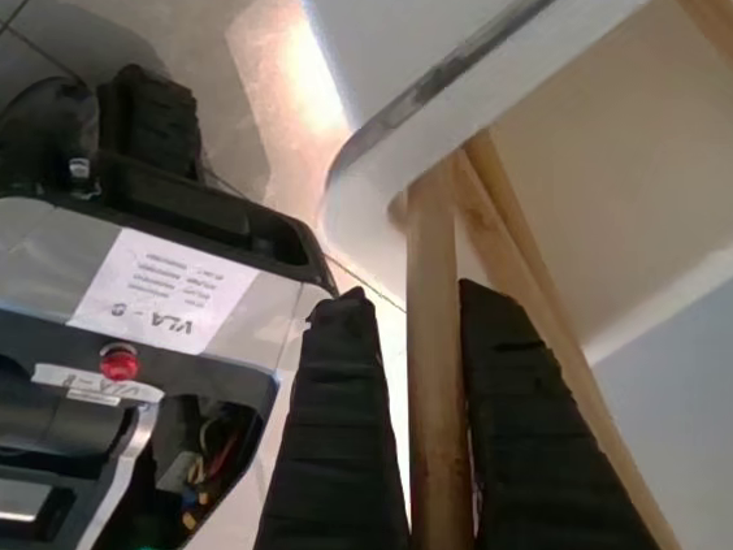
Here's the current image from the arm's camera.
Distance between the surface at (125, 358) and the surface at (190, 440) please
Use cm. 20.5
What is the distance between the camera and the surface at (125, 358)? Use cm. 61.0
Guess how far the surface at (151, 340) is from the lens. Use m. 0.605
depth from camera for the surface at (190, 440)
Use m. 0.791
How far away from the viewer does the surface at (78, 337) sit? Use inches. 23.3
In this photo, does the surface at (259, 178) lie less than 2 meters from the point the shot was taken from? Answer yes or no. Yes
